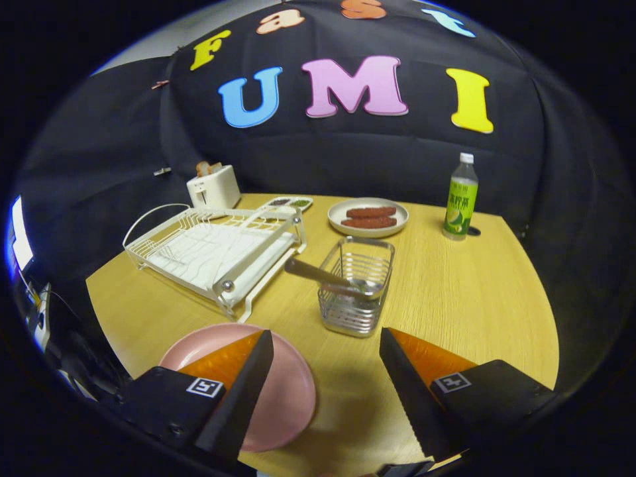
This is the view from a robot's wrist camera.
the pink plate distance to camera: 0.165 meters.
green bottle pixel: (461, 199)
